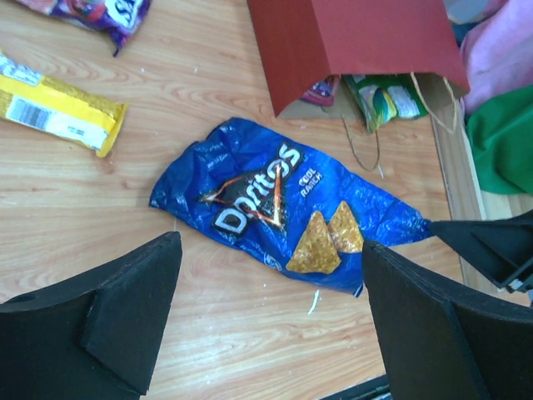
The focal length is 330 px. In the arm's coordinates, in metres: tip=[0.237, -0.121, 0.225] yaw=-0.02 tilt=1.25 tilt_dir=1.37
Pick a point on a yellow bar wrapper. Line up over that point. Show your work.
Yellow bar wrapper: at (39, 102)
Going straight down, the gripper lands at: (168, 279)
Error right in the image ≈ -0.140 m
Error up in the image ≈ 0.146 m
Image right, in the arm's axes = (cos(yaw), sin(yaw)) = (cos(-0.02), sin(-0.02)) = (1.000, -0.020)
Image up, in the arm's axes = (-sin(yaw), cos(yaw)) = (0.020, 1.000)
Move = error right × image right + error up × image up = -0.140 × (1.000, -0.020) + 0.146 × (0.020, 1.000) = (-0.137, 0.149) m
Target = tip + move = (0.237, -0.121) + (-0.137, 0.149) = (0.100, 0.028) m
Distance to move = √((-0.137)² + 0.149²) = 0.202 m
Lined up to begin with (within 0.02 m)? 0.202 ≥ 0.02, so no
